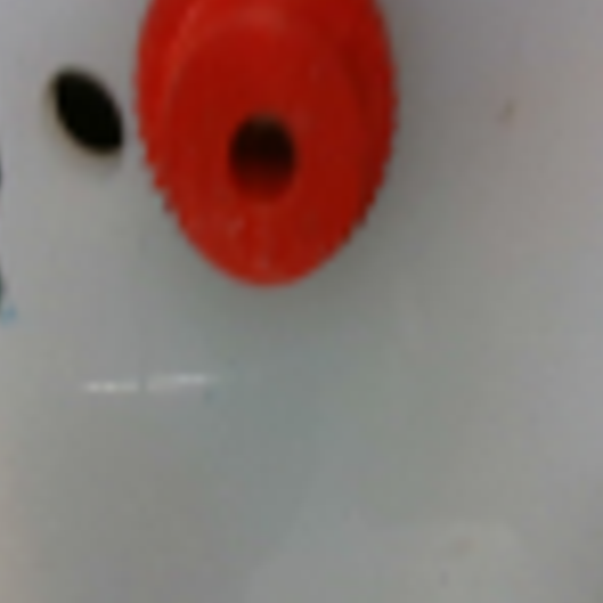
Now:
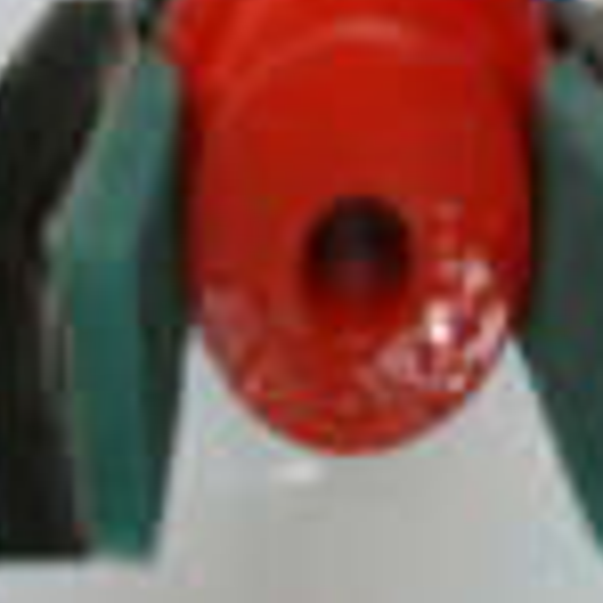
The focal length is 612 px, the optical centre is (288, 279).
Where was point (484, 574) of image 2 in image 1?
out of view
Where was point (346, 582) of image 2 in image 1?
out of view
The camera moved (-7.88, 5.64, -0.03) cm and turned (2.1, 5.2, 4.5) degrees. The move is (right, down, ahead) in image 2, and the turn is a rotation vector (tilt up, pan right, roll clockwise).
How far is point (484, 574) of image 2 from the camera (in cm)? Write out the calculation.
Same point in image 1: out of view, so can't triangulate
Estimated depth ≈ 36.1 cm
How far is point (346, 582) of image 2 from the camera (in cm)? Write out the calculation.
Same point in image 1: out of view, so can't triangulate
Estimated depth ≈ 36.2 cm
